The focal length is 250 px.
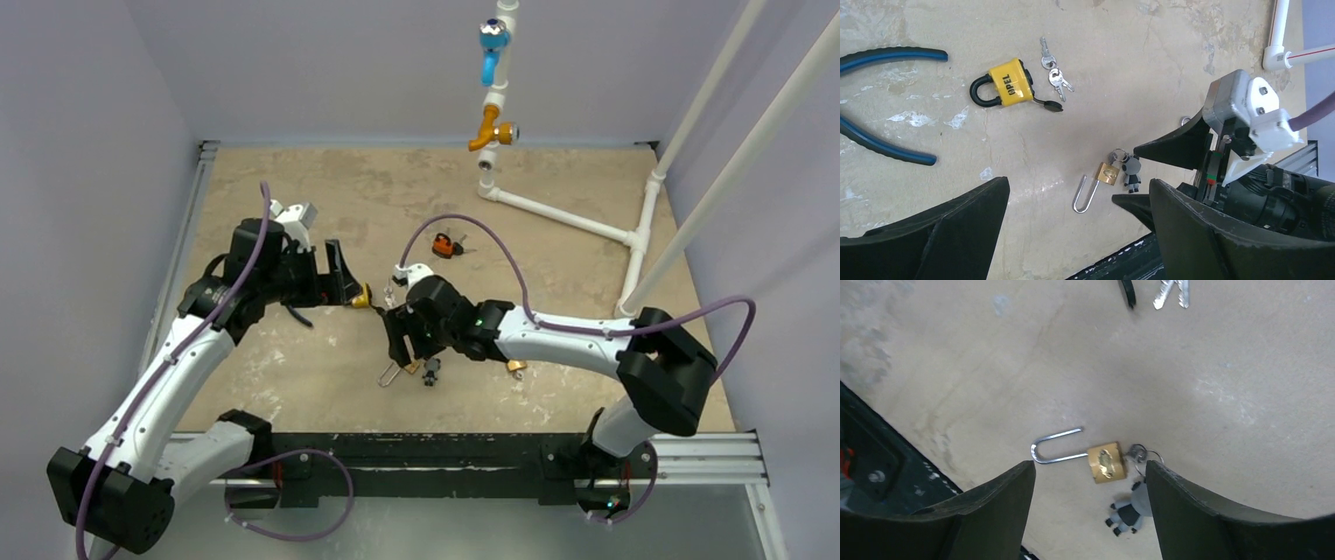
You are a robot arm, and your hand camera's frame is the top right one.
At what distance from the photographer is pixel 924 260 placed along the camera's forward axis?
7.3 centimetres

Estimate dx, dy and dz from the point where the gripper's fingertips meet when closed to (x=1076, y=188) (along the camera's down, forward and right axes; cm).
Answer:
(4.1, 20.4, -1.3)

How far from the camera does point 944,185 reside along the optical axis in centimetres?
27.6

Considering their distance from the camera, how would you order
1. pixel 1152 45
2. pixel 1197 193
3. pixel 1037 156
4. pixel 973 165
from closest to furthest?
pixel 1197 193 → pixel 973 165 → pixel 1037 156 → pixel 1152 45

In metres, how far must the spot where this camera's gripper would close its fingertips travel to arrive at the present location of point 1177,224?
0.07

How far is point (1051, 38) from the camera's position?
319 millimetres

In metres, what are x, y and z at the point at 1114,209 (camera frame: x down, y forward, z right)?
(0.102, 0.384, 0.036)

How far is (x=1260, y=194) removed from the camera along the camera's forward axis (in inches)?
7.95

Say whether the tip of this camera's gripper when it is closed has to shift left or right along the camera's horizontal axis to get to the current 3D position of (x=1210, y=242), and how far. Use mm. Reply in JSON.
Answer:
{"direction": "right", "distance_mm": 43}

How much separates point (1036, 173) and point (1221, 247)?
0.28 metres

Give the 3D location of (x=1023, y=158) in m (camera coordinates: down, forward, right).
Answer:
(0.021, 0.314, -0.086)

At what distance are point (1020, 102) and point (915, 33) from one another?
0.12 meters

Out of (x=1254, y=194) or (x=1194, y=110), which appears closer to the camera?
(x=1254, y=194)

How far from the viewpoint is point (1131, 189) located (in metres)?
0.38

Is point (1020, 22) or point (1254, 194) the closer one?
point (1254, 194)

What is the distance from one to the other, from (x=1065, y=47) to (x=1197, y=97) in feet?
0.86

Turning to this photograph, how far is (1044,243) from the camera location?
33.6 centimetres

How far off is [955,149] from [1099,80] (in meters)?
0.20

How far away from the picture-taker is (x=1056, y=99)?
0.33m

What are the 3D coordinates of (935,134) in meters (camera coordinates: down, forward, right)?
(-0.008, 0.269, -0.168)

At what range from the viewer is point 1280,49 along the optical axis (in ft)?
1.66

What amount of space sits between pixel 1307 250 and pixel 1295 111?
2.441 feet

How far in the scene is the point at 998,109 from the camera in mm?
297

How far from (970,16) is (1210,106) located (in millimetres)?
266

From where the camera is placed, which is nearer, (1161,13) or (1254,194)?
(1254,194)

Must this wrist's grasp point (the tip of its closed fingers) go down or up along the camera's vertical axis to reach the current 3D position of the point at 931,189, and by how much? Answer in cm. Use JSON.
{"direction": "down", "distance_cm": 2.8}

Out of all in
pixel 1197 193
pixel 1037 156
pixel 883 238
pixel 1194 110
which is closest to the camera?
pixel 883 238
